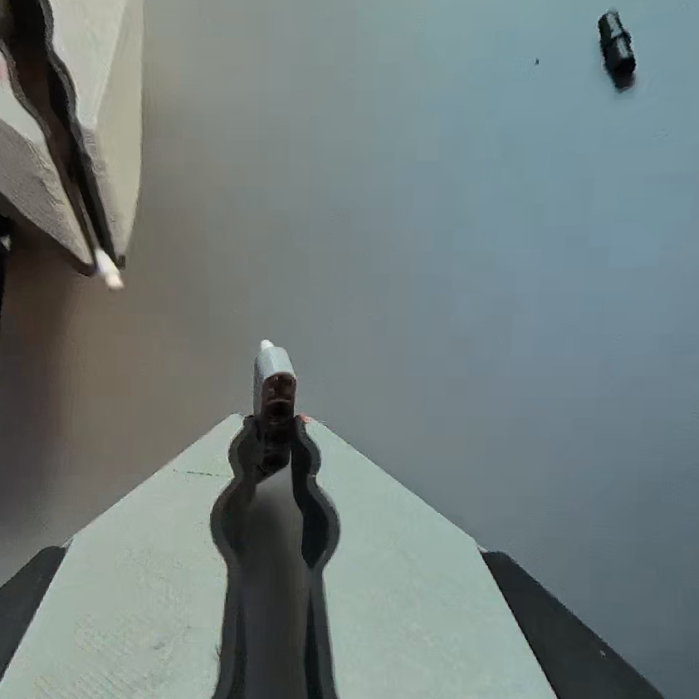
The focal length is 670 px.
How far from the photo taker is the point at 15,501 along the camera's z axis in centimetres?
19.8

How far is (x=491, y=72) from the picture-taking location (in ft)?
0.648

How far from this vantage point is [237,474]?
0.110 metres

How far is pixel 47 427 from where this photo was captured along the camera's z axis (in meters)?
0.206

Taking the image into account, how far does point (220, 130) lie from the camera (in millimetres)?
235

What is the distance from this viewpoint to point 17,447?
20.8 centimetres

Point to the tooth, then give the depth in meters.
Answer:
(111, 278), 0.147 meters

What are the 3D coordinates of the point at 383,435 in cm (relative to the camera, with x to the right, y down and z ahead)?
(0.8, 2.2, 15.9)

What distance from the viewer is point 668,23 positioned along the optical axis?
0.597 feet

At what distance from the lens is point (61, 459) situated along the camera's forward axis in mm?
198
